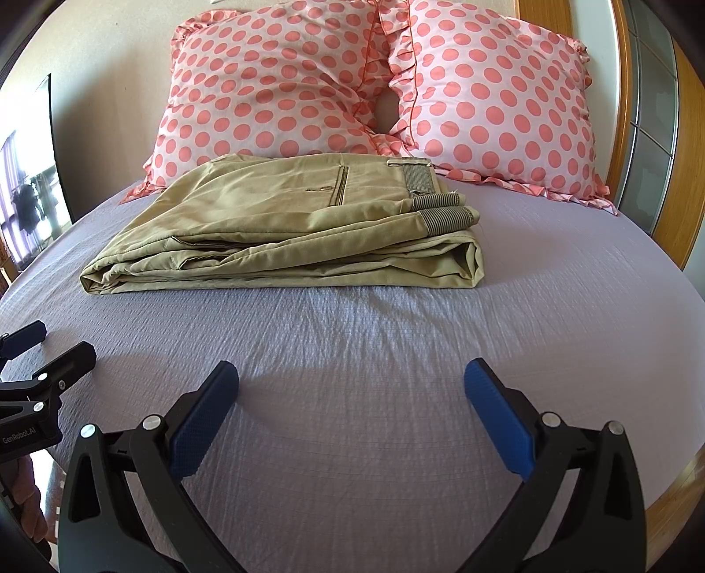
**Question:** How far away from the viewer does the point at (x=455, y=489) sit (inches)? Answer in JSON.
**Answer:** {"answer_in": 2.9}

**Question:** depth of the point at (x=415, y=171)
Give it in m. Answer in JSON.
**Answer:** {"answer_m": 0.279}

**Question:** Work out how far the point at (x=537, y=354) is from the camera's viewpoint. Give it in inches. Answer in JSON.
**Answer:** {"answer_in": 4.7}

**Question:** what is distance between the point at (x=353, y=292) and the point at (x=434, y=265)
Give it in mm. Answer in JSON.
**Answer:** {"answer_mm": 55}

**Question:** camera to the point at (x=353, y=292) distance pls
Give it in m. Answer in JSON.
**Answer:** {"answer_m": 0.160}

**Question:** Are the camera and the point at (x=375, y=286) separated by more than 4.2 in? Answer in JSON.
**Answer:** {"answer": true}

